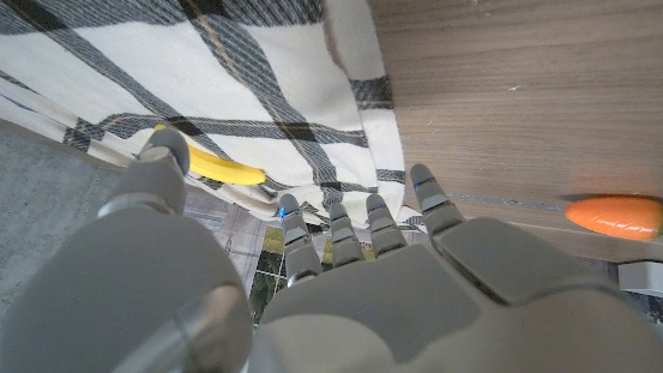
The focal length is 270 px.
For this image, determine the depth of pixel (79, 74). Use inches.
~10.9 in
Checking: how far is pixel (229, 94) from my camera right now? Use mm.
~264 mm
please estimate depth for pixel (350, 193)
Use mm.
~470 mm
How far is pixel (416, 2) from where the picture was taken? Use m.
~0.152 m
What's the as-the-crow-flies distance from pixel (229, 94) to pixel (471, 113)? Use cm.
~21.9 cm
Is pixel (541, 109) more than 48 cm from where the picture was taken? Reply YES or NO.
NO
